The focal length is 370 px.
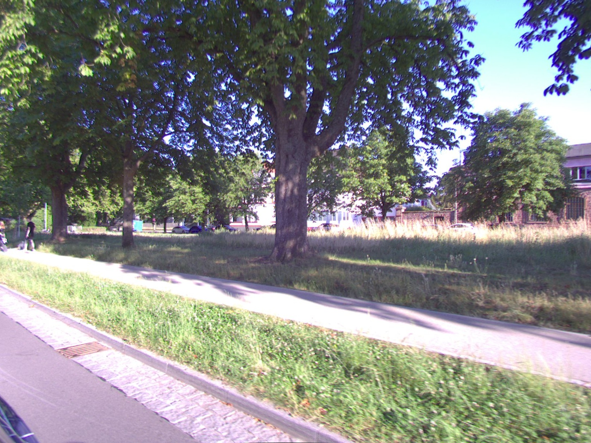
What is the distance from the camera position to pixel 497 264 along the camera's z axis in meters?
11.9

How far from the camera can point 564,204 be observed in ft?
92.1

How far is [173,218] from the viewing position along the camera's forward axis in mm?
52612

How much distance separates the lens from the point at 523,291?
683 centimetres

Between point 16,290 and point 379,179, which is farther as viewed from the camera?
point 379,179

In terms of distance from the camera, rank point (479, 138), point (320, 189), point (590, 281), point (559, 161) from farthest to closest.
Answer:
point (559, 161) → point (320, 189) → point (479, 138) → point (590, 281)

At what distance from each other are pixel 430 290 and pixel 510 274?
3529mm

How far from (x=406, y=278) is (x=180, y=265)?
7.86m

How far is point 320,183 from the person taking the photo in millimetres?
15166

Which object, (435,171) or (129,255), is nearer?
(435,171)

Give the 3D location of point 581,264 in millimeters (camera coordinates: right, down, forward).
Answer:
(8181, 1203, 10701)

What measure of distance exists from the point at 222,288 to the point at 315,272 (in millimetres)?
2381

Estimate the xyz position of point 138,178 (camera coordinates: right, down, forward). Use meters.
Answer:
(-8.01, -2.13, 18.65)

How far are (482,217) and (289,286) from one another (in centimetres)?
2915

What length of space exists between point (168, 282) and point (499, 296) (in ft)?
26.4

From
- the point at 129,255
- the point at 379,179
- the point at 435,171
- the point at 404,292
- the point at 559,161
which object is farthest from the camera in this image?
the point at 379,179

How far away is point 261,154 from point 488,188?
22.5 metres

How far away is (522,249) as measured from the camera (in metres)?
14.2

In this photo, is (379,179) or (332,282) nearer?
(332,282)

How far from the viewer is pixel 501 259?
1223 centimetres

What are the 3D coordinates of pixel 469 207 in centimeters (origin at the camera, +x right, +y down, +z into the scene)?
(1369, -109, 2930)

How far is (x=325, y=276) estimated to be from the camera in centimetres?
898

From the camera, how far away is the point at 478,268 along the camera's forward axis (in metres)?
11.3
